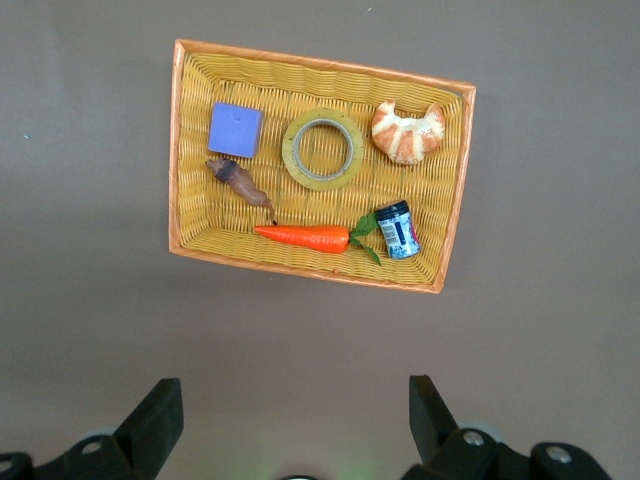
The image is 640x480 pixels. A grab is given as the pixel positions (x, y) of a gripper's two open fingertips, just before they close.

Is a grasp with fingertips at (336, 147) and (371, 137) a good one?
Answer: Yes

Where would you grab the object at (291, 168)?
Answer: [[280, 165], [308, 156]]

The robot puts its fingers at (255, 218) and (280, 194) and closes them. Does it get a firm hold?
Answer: No

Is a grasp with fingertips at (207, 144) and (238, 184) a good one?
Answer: No

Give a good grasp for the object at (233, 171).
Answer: [[233, 199], [259, 173]]

